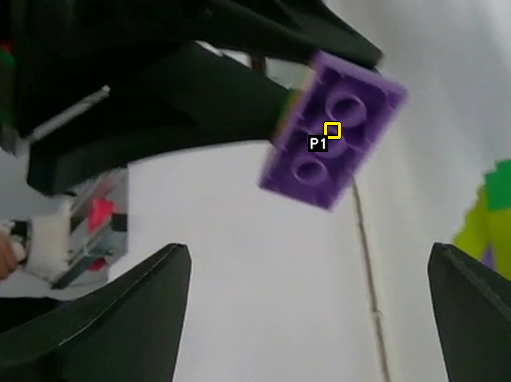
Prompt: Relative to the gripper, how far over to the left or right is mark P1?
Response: 0.8 cm to the right

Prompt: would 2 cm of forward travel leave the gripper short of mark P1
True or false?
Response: true

